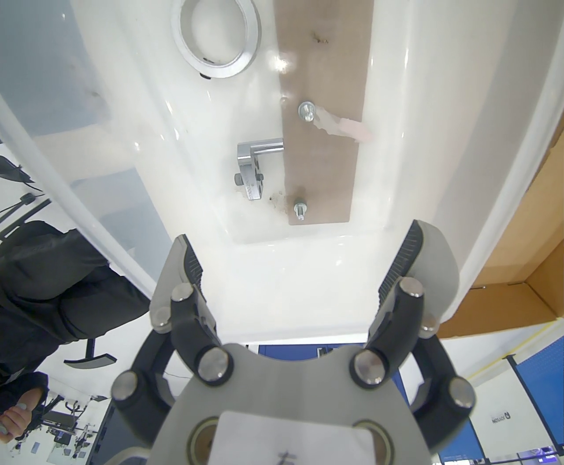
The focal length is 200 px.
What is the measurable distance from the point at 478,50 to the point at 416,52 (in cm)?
4.3

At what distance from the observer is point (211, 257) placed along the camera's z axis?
9.54 inches

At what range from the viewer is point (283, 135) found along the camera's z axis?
0.16 m

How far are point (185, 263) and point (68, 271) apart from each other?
826 mm

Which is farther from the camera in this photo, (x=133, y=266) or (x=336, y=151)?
(x=336, y=151)

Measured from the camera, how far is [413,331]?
0.07m

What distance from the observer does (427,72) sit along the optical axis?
0.463 feet

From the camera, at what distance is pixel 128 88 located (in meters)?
0.13

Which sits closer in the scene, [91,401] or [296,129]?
[296,129]

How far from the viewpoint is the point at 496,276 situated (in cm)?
28.5

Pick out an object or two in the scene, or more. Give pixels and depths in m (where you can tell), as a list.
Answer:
- matt brown board strip [324,53]: 0.131 m
- brushed metal ring [220,70]
- bright polished metal bracket [250,162]: 0.151 m

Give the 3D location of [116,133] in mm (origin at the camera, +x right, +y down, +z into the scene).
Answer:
(-139, -64, 150)

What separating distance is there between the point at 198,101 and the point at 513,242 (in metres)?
0.37

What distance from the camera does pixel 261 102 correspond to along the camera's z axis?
5.75 inches

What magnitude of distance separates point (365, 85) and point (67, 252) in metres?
0.86

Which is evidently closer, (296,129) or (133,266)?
(133,266)

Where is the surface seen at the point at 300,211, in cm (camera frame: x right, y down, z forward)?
(0.2, -0.6, 19.9)

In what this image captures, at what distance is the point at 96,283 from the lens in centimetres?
68.2
